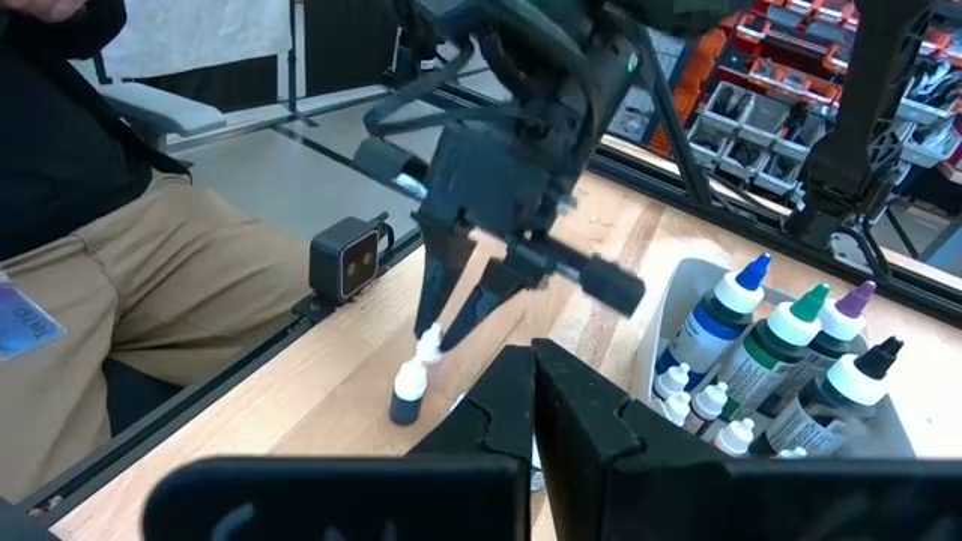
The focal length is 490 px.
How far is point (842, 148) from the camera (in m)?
0.535
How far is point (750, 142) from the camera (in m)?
1.965
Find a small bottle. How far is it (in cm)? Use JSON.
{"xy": [719, 320], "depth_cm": 32.5}
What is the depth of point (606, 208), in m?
0.593
